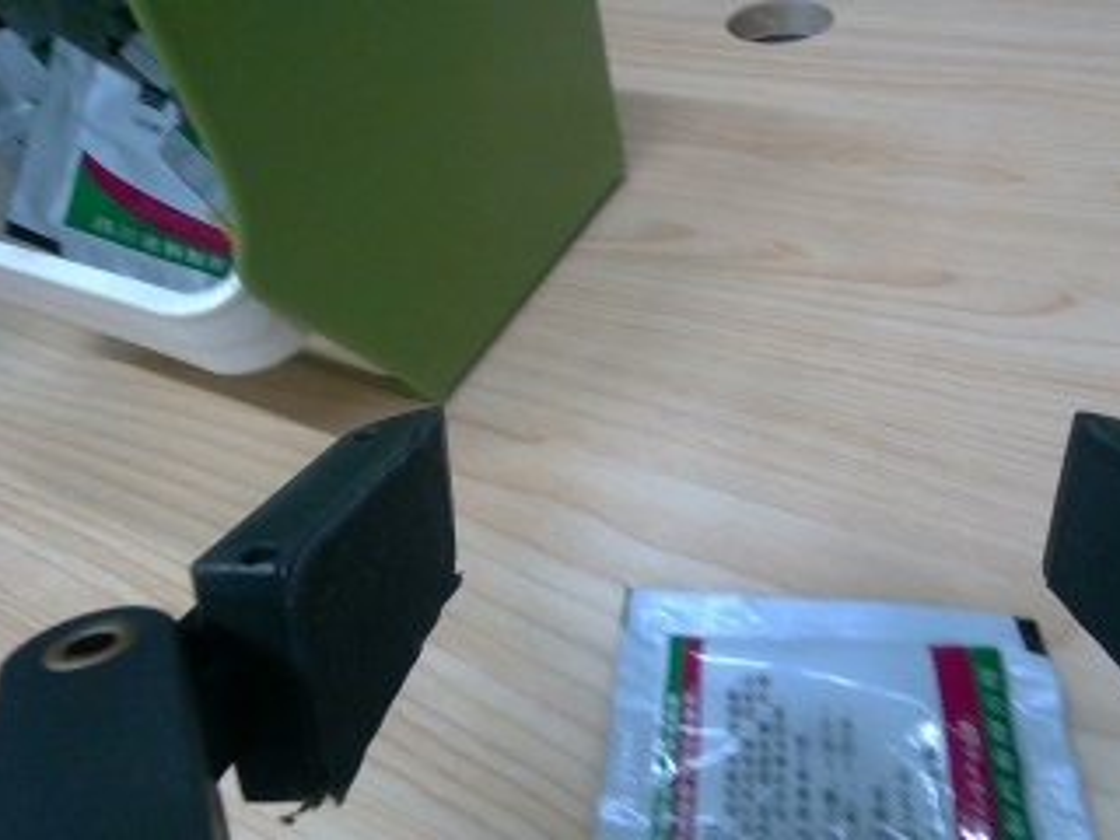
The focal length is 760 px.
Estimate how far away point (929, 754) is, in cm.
13.0
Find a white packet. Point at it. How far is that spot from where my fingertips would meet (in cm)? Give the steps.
Where the fingertips would meet: at (734, 478), depth ≈ 11.2 cm
White packet: at (827, 719), depth ≈ 13.7 cm
Forward = object depth - fingertip depth = 13.7 - 11.2 = 2.5 cm
Right of the fingertips ≈ 1.9 cm
Down from the fingertips ≈ 4.5 cm
Total distance = √(forward² + right² + down²) = √(2.5² + 1.9² + 4.5²) = 5.5 cm
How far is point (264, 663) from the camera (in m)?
0.063
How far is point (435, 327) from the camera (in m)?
0.199
